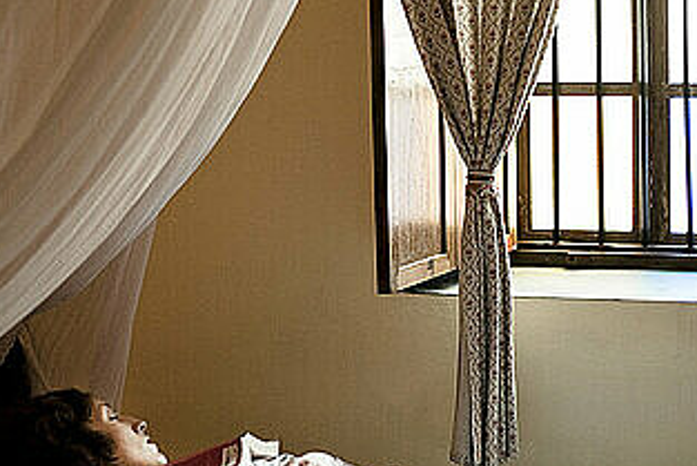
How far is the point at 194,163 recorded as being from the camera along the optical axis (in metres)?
2.86

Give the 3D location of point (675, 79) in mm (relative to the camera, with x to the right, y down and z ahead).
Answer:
(821, -385, 4241)

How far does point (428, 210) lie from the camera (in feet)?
13.9

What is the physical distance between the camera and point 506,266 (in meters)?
3.87

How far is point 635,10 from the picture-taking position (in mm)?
4234

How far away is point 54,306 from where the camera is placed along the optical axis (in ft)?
11.7

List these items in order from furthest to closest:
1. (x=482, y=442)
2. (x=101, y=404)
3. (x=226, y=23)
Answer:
(x=482, y=442) > (x=101, y=404) > (x=226, y=23)

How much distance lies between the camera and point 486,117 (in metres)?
3.88

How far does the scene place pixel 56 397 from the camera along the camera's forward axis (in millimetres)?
3132

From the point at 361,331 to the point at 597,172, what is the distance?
739 millimetres

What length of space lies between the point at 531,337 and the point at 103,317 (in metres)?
1.05

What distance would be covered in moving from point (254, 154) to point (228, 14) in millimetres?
1594

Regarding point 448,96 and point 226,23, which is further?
point 448,96

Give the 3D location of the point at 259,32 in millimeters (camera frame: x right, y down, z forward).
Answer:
(-144, -324, 2749)

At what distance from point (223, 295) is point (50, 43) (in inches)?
74.8

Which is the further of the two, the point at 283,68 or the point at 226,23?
the point at 283,68

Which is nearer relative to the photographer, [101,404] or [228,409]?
[101,404]

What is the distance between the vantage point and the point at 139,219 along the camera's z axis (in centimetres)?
310

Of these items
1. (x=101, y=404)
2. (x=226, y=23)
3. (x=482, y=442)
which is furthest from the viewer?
(x=482, y=442)

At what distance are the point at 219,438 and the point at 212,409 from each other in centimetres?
8

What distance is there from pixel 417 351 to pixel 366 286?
0.20 metres

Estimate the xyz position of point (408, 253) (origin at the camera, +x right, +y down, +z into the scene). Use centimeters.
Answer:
(15, 5, 415)

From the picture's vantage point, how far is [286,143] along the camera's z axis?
4160mm
